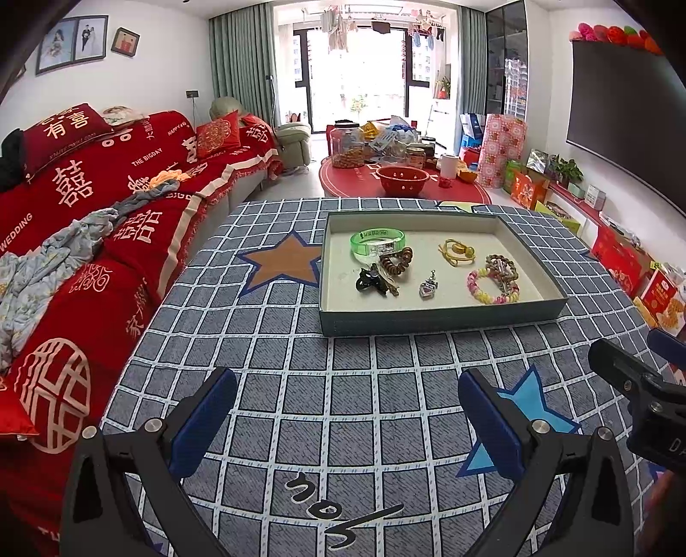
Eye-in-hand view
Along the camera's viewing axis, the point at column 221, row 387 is 8.7 centimeters out.
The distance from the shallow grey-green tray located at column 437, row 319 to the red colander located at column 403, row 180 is 63.5 centimeters.
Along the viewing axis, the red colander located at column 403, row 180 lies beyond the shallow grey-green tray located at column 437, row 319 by 50.8 centimeters.
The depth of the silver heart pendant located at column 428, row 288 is 29.0 centimeters.
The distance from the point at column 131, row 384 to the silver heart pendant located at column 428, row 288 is 35.1 centimeters.
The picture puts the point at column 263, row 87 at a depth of 235.7 centimeters.
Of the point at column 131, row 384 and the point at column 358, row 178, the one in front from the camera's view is the point at column 131, row 384.
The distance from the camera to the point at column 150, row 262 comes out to 72.0 centimeters.
